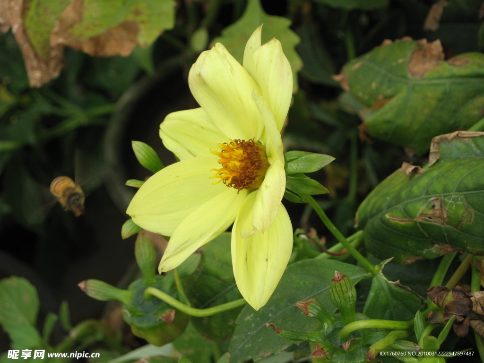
how long the yellow flower in real life
Use centimeters. Roughly is fine. around 8 centimeters
Compute the norm of the vector from the yellow flower at 227,167 to the green stem at 193,309. Use centimeters. Roughly is fine. Around 4 centimeters, point to point.
Find the distance between the green stem at 193,309 and the camera. Use centimeters. Roughly is fine. That's 20 centimeters.
